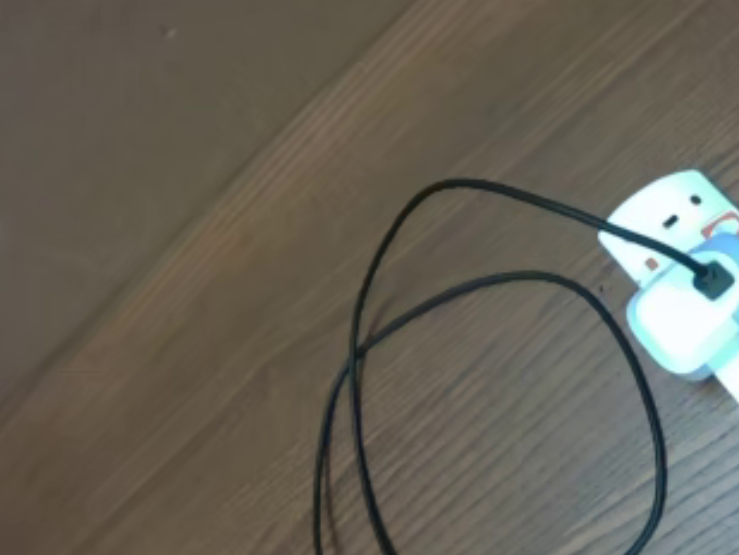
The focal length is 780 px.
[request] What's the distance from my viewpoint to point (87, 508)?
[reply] 63.0 centimeters
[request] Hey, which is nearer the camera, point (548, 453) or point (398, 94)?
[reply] Point (548, 453)
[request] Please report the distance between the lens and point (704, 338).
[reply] 34.0 centimeters
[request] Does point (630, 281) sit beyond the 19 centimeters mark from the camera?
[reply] Yes
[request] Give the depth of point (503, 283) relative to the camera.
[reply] 47.7 centimeters
